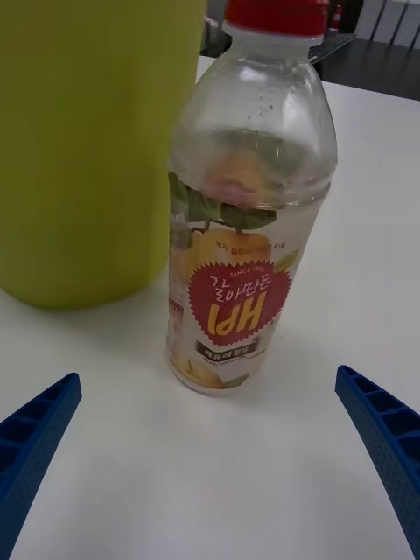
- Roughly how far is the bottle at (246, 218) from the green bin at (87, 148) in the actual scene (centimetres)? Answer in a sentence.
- The segment joining the bottle at (246, 218) and the green bin at (87, 148) has a length of 9.7 centimetres.
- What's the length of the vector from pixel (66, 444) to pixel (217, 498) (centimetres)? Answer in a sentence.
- Pixel (66, 444) and pixel (217, 498) are 8.7 centimetres apart.
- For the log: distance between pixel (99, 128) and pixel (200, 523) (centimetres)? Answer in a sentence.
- The distance of pixel (99, 128) from pixel (200, 523) is about 20.0 centimetres.
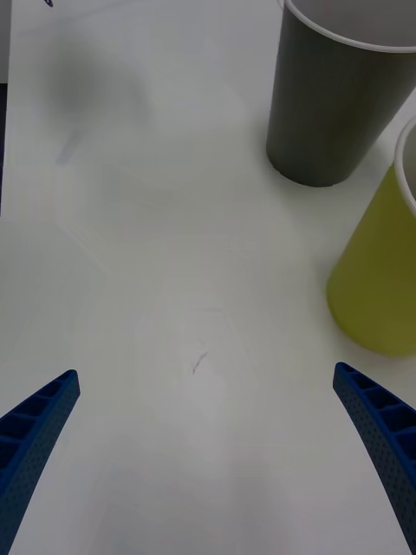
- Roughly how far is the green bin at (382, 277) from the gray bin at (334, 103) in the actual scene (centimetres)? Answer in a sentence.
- The segment joining the green bin at (382, 277) and the gray bin at (334, 103) has a length of 22.8 centimetres.
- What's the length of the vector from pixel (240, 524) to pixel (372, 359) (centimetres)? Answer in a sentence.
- Pixel (240, 524) and pixel (372, 359) are 24.3 centimetres apart.
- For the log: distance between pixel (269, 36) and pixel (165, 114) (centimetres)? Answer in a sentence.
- The distance of pixel (269, 36) from pixel (165, 114) is about 33.7 centimetres.
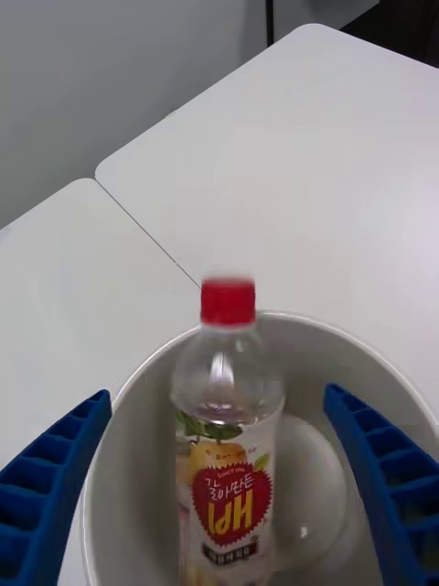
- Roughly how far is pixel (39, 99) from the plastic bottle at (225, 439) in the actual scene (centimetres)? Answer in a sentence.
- The segment joining pixel (39, 99) and the plastic bottle at (225, 439) has a length of 132.8 centimetres.
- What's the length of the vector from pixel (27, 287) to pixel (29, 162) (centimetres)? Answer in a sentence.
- Pixel (27, 287) and pixel (29, 162) are 89.9 centimetres apart.
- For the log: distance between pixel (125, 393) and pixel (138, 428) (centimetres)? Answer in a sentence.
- The distance of pixel (125, 393) from pixel (138, 428) is about 4.2 centimetres.
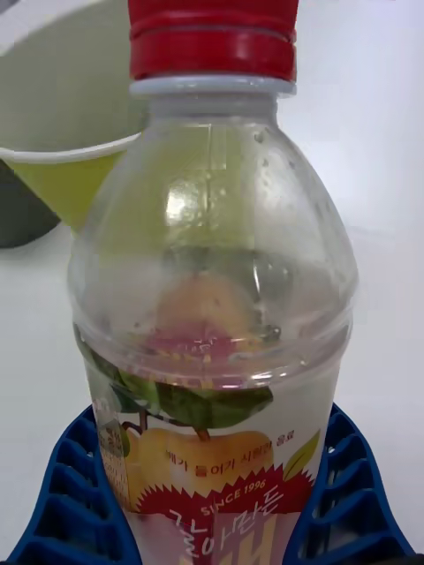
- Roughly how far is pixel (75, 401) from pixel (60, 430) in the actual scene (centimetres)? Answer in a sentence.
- The segment joining pixel (75, 401) and pixel (60, 430) has a length of 2.9 centimetres.
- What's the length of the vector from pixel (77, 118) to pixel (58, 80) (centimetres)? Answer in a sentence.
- Pixel (77, 118) and pixel (58, 80) are 3.4 centimetres apart.
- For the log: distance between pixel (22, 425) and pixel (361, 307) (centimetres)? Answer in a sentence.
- The distance of pixel (22, 425) from pixel (361, 307) is about 35.6 centimetres.
